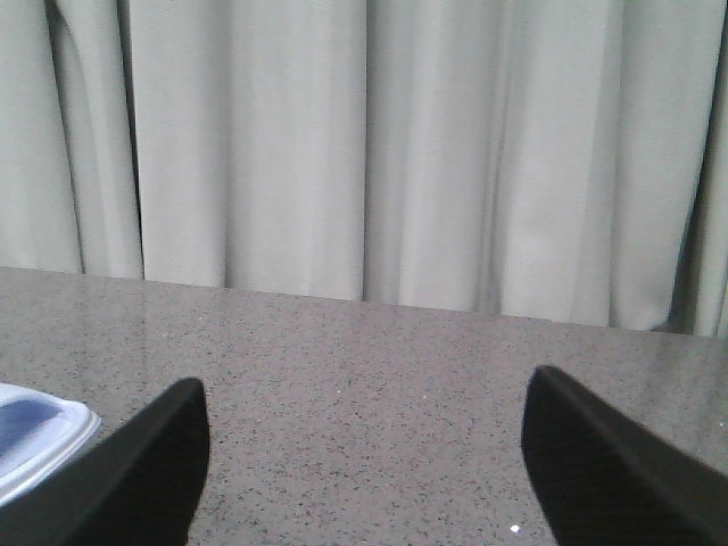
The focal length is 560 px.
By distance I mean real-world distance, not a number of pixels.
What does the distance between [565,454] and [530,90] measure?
1.878 feet

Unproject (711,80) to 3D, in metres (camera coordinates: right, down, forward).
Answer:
(0.366, -0.193, 0.599)

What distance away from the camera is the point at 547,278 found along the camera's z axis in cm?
65.5

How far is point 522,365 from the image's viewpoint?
0.55m

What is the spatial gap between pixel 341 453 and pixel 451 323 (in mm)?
264

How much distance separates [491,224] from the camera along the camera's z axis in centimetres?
66.8

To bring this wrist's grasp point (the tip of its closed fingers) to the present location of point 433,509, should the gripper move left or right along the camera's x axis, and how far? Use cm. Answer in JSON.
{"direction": "right", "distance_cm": 4.1}

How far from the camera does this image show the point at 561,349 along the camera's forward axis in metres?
0.59

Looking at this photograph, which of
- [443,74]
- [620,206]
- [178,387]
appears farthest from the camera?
[620,206]

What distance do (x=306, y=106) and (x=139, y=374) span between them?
33.0cm

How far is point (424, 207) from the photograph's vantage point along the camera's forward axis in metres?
0.64

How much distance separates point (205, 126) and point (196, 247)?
0.14 m

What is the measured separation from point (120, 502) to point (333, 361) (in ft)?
1.49

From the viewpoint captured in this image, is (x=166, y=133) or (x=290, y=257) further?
(x=290, y=257)

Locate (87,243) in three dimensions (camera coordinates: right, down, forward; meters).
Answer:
(-0.340, -0.021, 0.678)

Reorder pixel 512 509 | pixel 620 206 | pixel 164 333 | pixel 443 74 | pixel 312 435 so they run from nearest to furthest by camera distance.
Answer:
pixel 512 509
pixel 312 435
pixel 164 333
pixel 443 74
pixel 620 206

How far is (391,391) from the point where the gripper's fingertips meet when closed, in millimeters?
372

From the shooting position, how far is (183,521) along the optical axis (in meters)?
0.10

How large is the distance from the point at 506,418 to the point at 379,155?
33.1 cm

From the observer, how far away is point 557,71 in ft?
1.94

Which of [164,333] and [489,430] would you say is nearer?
[489,430]

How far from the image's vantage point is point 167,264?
2.199 feet

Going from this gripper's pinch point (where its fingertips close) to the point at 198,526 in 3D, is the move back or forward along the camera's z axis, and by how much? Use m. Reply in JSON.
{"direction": "forward", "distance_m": 0.207}

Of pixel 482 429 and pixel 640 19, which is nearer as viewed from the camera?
pixel 482 429

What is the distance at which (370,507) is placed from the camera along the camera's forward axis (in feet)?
1.14

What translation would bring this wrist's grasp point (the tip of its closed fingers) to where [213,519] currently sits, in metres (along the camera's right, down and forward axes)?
(-0.092, 0.120, 0.213)

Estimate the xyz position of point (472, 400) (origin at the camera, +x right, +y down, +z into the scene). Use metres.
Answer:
(0.089, 0.119, 0.476)
